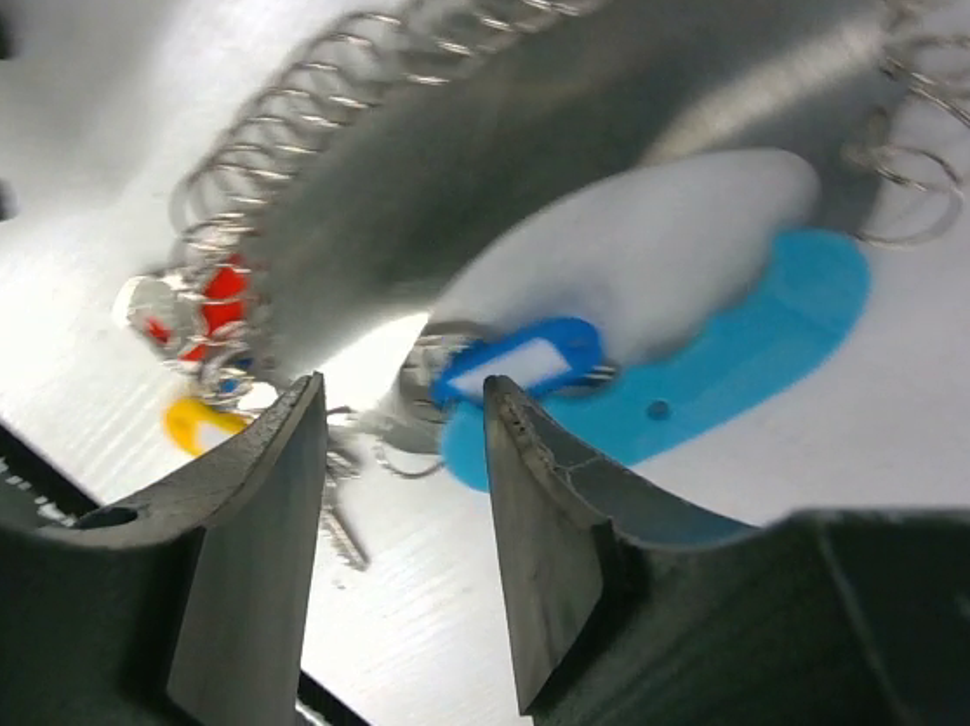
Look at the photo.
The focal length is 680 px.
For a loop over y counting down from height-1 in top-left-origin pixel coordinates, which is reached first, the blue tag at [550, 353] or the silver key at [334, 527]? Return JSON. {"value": "the silver key"}
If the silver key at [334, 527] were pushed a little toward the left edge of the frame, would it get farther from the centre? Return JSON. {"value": "yes"}
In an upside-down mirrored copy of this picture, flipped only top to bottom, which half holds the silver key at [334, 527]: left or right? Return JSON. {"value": "left"}
